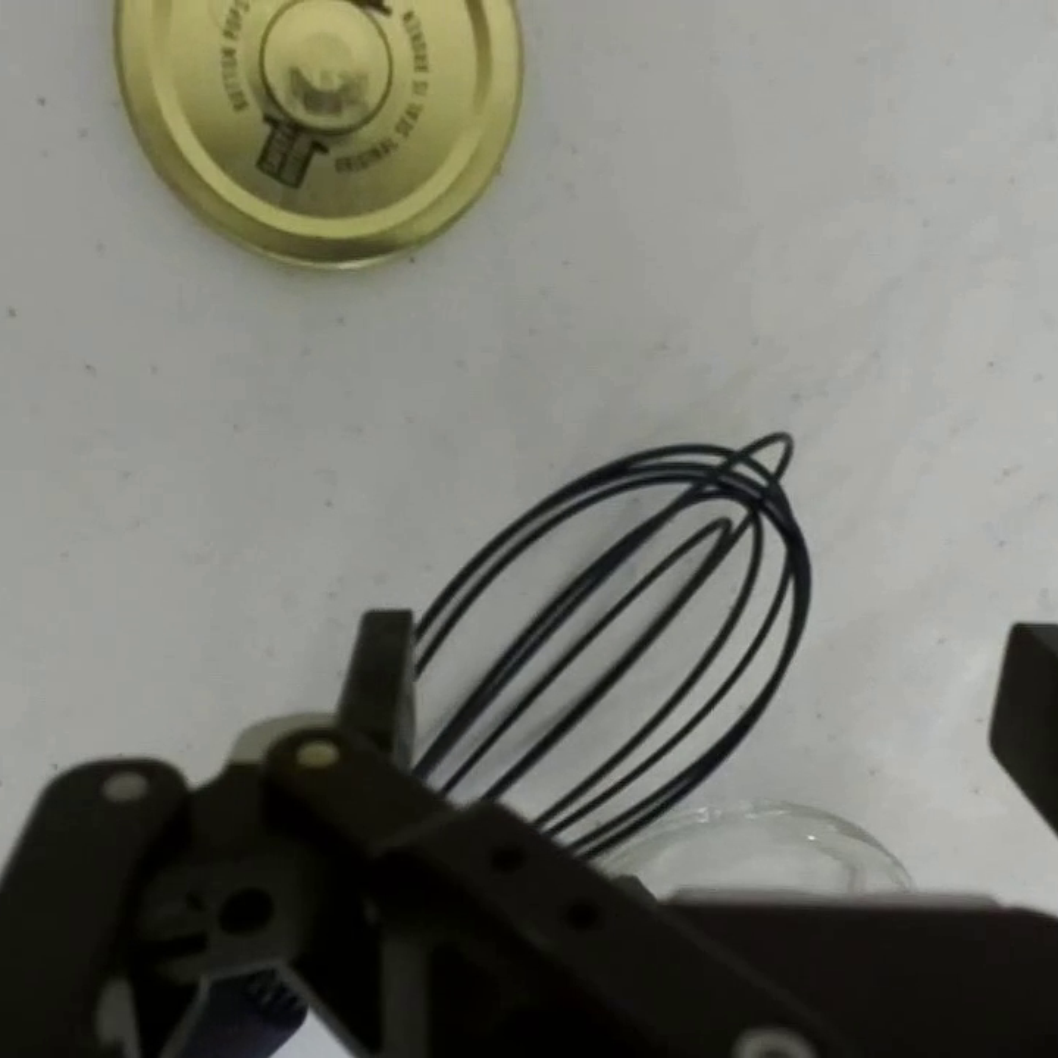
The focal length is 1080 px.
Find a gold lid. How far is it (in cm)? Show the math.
Location: (322, 108)
Edges: (135, 133), (512, 133)
Size in pixels = 512 - 135 = 377 px
Real size ≈ 6.1 cm
Depth = focal length * real size / size in pixels = 1080 * 6.1 / 377 = 17.5 cm
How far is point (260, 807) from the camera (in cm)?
11.2
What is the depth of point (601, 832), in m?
0.240
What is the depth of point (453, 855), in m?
0.091
